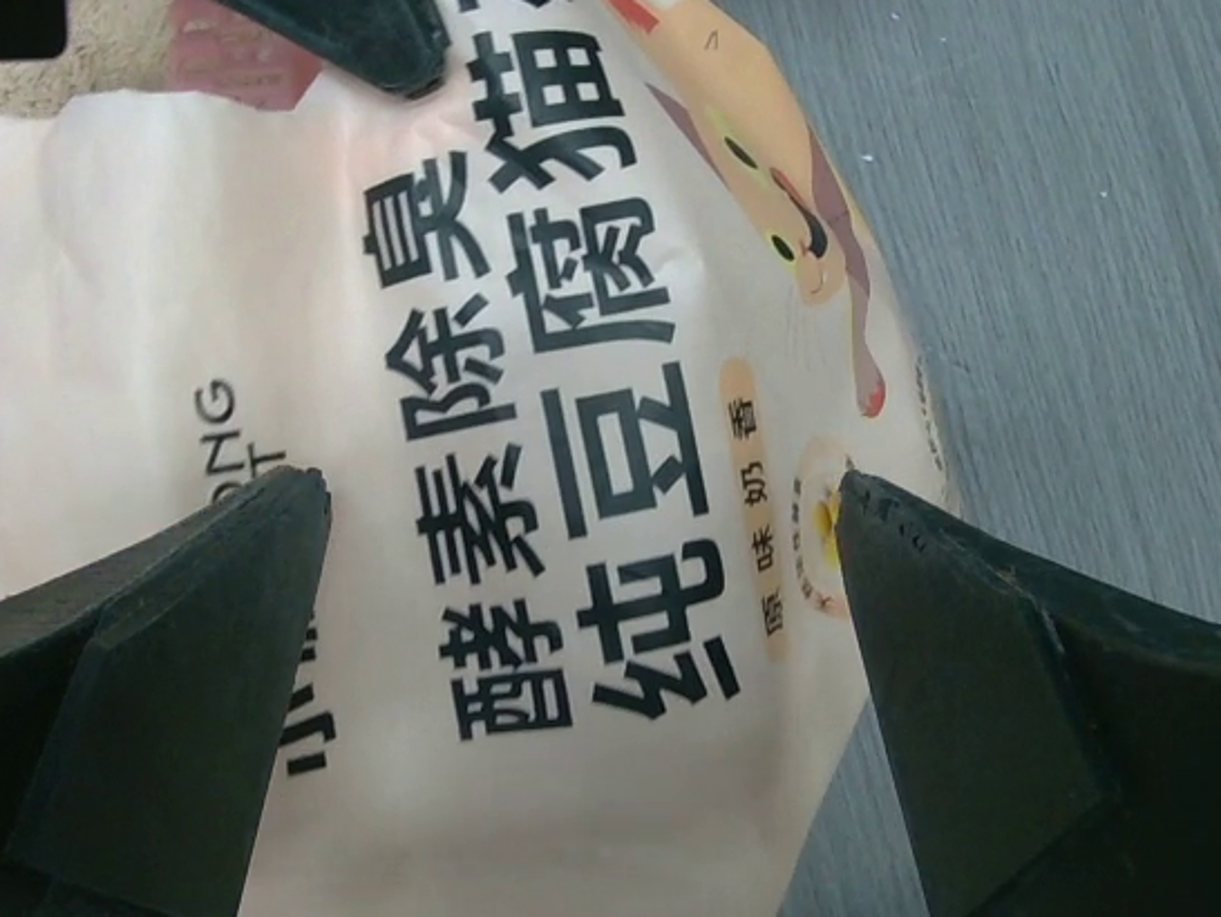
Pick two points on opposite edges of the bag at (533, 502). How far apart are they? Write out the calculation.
Physical size ≈ 19.5 cm
Edge pixels: (59, 116), (839, 751)
Size in the image = sqrt((839 - 59)^2 + (751 - 116)^2) = 1006 px
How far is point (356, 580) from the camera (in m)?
0.150
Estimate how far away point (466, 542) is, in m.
0.151
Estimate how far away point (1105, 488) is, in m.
0.294
